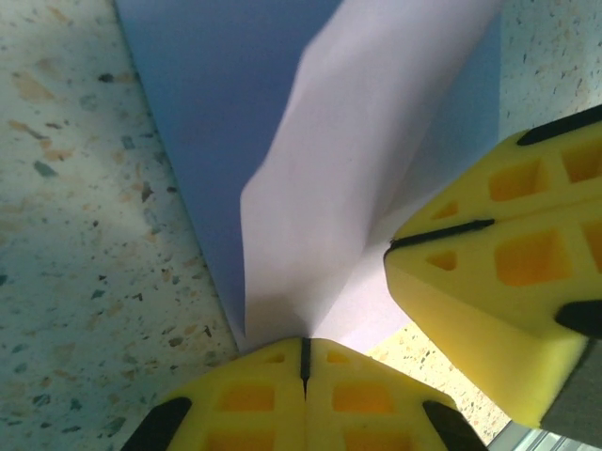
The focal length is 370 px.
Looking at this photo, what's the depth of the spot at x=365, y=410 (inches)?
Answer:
It's about 2.8 in away.
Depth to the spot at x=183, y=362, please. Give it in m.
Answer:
Approximately 0.078 m.
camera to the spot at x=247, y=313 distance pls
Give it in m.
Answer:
Approximately 0.083 m.
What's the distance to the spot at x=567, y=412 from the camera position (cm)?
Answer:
I'd say 6.3 cm.
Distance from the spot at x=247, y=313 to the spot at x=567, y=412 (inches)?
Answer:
Close to 2.5 in.
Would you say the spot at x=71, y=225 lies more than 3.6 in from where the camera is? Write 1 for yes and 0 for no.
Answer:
0
